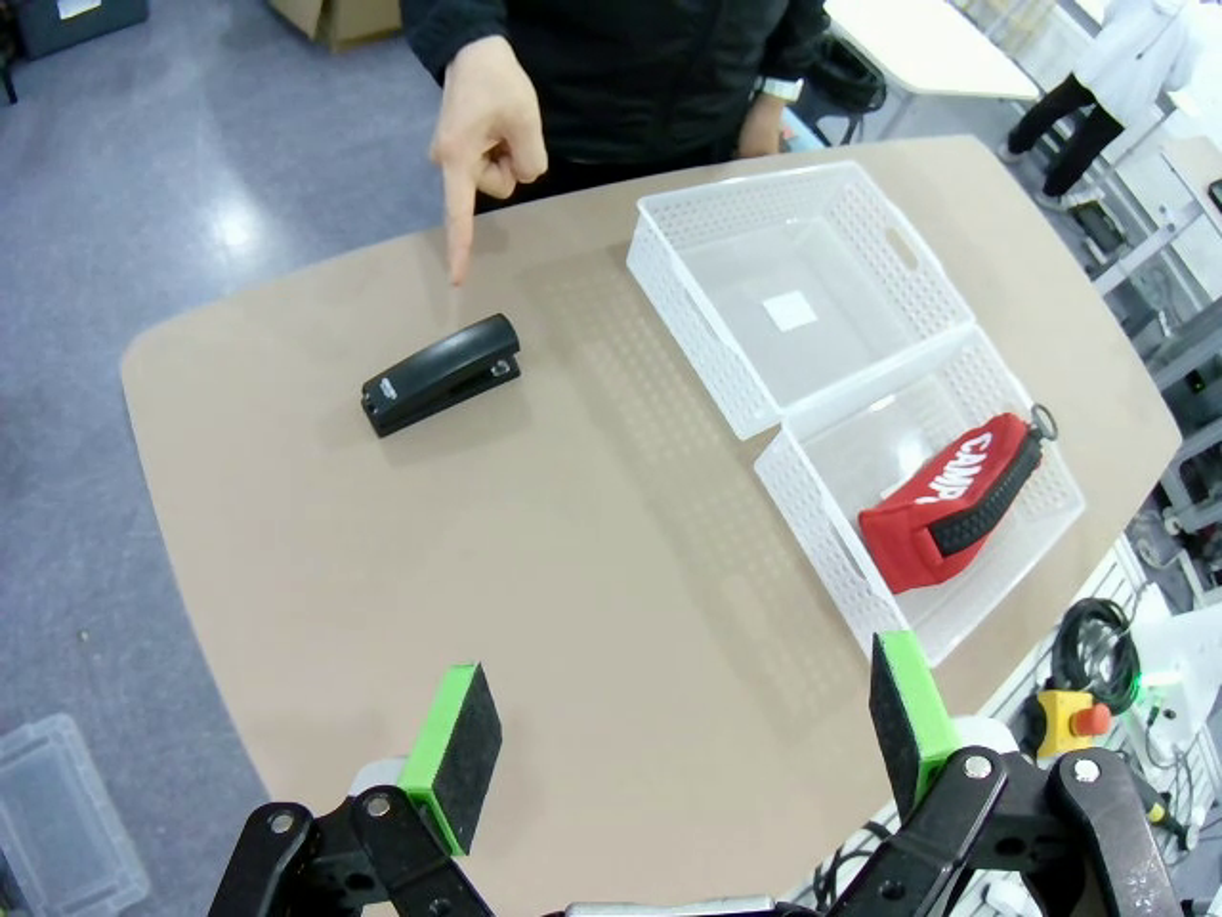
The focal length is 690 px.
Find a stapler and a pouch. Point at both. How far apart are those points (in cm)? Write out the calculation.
Stapler: pixel (442, 373), depth ≈ 46.0 cm
Pouch: pixel (955, 503), depth ≈ 48.6 cm
Difference in the image plane ≈ 38.9 cm
Depth difference = 48.6 − 46.0 = 2.6 cm
Total distance = √(difference in the image plane² + depth difference²) = √(38.9² + 2.6²) = 39.0 cm
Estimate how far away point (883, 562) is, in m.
0.525
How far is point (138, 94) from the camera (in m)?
1.582
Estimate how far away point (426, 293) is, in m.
0.534
